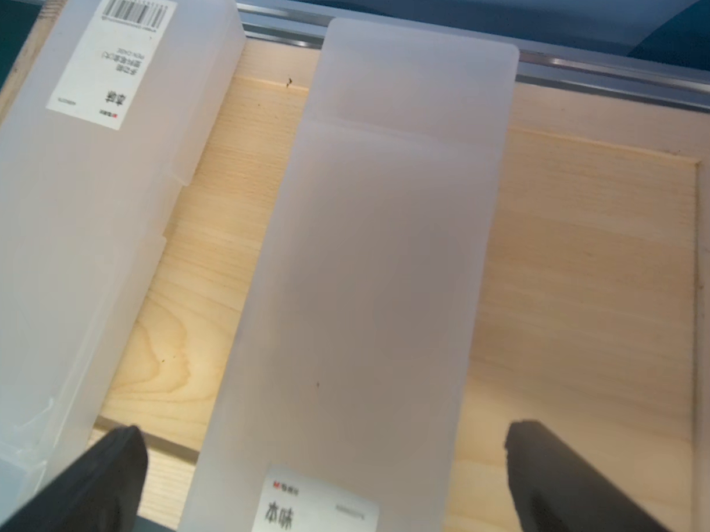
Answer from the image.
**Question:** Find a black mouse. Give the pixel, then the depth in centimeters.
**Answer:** not in frame

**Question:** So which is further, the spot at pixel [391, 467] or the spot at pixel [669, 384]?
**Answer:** the spot at pixel [669, 384]

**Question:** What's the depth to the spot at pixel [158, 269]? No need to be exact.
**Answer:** approx. 15 cm

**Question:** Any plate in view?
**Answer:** nope

